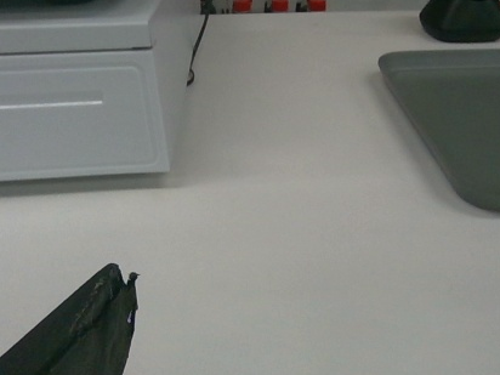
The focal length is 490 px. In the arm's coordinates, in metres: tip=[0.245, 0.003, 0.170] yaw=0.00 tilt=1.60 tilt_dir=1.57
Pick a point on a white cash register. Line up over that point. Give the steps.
White cash register: pixel (16, 20)
Spot straight below the gripper: below the image
Error right in the image ≈ -0.154 m
Error up in the image ≈ 0.201 m
Image right, in the arm's axes = (cos(yaw), sin(yaw)) = (cos(0.00), sin(0.00)) = (1.000, 0.000)
Image up, in the arm's axes = (-sin(yaw), cos(yaw)) = (0.000, 1.000)
Move = error right × image right + error up × image up = -0.154 × (1.000, 0.000) + 0.201 × (0.000, 1.000) = (-0.154, 0.201) m
Goal = tip + move = (0.245, 0.003) + (-0.154, 0.201) = (0.091, 0.204) m
Length of the move = √((-0.154)² + 0.201²) = 0.253 m
Lined up before moving (within 0.02 m)? 0.253 ≥ 0.02, so no
